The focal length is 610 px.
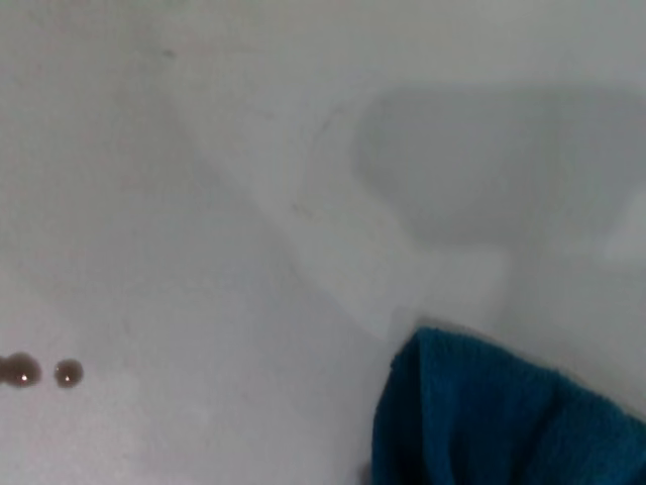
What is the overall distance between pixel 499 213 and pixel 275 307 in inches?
3.32

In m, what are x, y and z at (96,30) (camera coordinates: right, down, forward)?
(-0.074, -0.068, 0.196)

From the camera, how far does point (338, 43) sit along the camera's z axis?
0.209 m

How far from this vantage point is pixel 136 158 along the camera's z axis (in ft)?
0.637

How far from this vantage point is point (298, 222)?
0.659 ft

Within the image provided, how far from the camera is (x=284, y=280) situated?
0.198 meters

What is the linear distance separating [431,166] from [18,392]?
0.148 metres

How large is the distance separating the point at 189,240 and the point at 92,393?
0.054m

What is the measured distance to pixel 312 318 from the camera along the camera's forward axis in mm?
198

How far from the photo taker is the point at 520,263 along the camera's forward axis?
213mm

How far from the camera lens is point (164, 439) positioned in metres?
0.187

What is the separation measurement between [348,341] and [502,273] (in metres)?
0.059

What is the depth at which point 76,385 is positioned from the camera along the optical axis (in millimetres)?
184

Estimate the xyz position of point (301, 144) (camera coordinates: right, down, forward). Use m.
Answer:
(-0.010, -0.033, 0.204)

